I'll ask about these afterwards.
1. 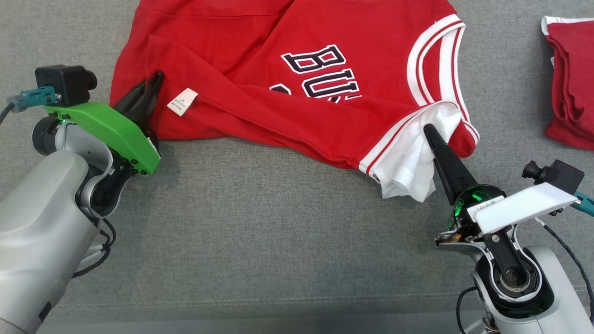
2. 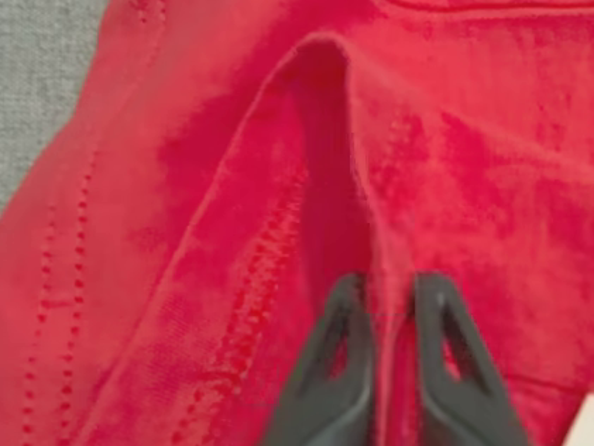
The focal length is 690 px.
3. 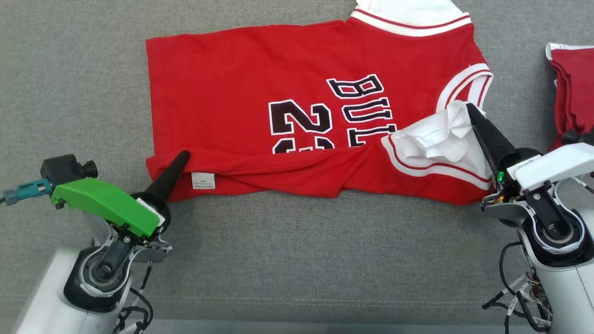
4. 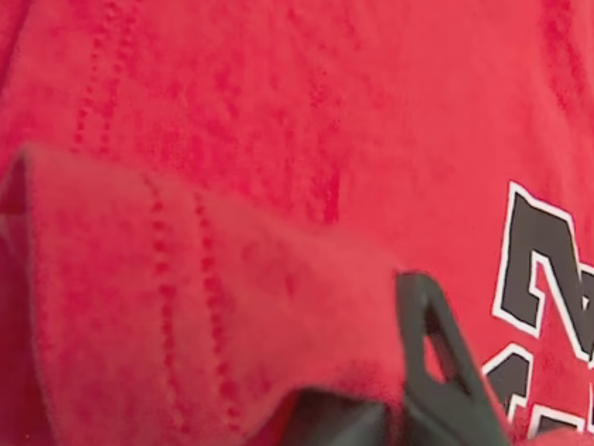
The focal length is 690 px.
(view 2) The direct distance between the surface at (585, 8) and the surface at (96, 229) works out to 11.5 centimetres.
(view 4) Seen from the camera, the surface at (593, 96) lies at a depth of 24.5 centimetres.
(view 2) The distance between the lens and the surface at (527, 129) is 14.2 centimetres.
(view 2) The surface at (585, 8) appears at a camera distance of 15.1 centimetres.
